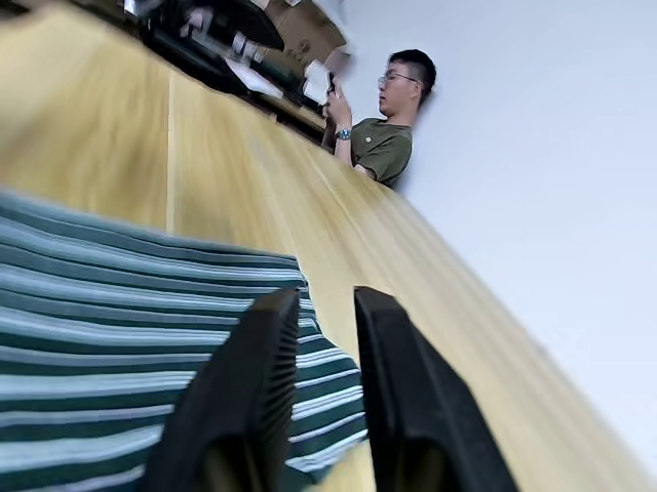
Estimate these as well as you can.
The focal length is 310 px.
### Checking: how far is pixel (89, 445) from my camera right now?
6.1 in

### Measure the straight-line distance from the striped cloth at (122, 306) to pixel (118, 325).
0.6 in

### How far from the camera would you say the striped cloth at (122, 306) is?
8.6 in

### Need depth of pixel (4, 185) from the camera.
9.4 in

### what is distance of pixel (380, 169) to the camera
44.0 in

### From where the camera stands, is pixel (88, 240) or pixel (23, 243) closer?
Pixel (23, 243)

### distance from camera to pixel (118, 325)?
8.2 in

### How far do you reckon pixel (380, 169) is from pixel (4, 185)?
40.2 in

